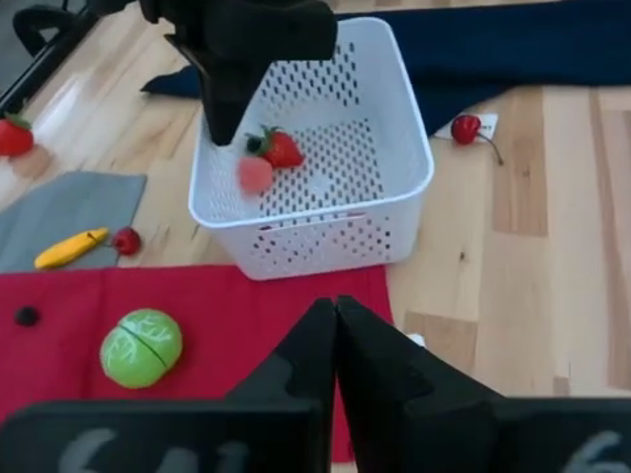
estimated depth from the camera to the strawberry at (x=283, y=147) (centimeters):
36.8
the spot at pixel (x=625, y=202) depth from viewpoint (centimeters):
31.8
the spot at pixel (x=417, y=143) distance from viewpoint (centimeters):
27.5
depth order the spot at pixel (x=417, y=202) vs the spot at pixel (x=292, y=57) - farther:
spot at pixel (x=417, y=202)
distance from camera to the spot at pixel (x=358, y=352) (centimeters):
7.9
